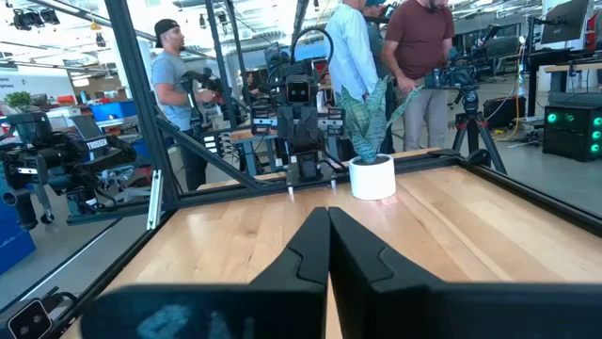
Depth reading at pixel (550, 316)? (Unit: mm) 35 mm
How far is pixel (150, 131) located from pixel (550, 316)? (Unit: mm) 783 mm
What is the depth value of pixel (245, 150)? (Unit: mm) 2098 mm
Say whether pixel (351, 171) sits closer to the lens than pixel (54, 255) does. yes
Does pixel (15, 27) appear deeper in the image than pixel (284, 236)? yes
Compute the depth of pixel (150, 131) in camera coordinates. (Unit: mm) 711 mm
